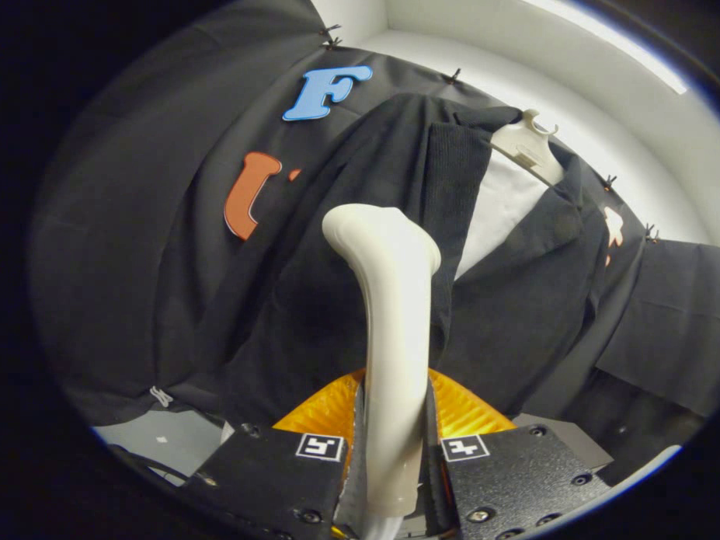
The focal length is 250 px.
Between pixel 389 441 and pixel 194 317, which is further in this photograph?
pixel 194 317

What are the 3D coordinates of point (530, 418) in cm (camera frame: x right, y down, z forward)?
(44.4, 46.8, 45.8)

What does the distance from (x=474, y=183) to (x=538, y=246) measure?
10.5 centimetres

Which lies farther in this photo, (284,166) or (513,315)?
(284,166)

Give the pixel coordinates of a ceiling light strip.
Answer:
(609,33)

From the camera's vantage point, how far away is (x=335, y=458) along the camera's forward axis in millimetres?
55

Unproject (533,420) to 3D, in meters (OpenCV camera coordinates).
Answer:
(0.452, 0.476, 0.449)

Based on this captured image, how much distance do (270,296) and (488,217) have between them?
0.816 ft

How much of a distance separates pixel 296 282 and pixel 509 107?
39.8cm

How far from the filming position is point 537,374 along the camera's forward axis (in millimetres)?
236

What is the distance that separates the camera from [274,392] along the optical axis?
0.240 meters

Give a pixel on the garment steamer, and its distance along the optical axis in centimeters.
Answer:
(393, 298), 12.2 centimeters

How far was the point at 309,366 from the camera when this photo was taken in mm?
237

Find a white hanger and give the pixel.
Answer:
[529, 147]

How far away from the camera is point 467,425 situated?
0.239 ft

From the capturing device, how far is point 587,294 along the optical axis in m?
0.242

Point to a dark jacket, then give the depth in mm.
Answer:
(517,298), 236 mm

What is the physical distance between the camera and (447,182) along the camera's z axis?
0.226 meters

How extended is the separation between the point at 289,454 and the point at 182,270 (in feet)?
3.097

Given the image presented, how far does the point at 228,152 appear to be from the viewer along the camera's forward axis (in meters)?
0.711

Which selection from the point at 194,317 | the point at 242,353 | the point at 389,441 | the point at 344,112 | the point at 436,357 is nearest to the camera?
the point at 389,441
